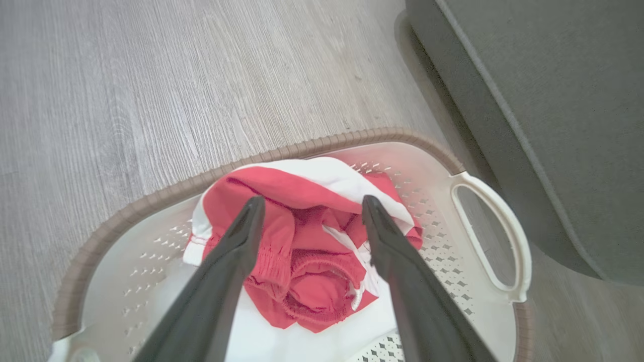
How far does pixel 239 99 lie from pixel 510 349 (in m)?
0.39

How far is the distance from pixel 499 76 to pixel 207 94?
1.238 feet

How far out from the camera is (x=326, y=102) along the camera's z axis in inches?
15.01

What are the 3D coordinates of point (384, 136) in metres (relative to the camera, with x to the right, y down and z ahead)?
(0.053, -0.030, 0.205)

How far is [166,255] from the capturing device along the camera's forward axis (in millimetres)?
185

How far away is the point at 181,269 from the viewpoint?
0.681 ft

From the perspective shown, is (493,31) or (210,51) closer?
(493,31)

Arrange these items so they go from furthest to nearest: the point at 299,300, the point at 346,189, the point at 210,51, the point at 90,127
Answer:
the point at 210,51 > the point at 90,127 > the point at 299,300 > the point at 346,189

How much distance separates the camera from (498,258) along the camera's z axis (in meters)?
0.39

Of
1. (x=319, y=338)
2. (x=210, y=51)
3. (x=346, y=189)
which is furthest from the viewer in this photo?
(x=210, y=51)

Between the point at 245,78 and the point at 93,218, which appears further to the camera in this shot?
the point at 245,78

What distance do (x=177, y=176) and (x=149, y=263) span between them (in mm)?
143

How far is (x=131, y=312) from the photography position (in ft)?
0.53

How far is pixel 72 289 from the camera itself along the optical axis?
0.12 meters

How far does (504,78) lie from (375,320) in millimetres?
326

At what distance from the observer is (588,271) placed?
29.5cm

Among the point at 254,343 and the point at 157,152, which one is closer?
the point at 254,343

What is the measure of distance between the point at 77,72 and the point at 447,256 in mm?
478

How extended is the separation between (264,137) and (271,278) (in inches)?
8.74

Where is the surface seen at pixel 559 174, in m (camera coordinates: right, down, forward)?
(0.280, 0.002, 0.276)

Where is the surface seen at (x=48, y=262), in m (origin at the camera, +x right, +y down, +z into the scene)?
(-0.275, 0.091, 0.233)

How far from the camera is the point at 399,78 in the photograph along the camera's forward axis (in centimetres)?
43.8

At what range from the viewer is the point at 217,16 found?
1.214 feet
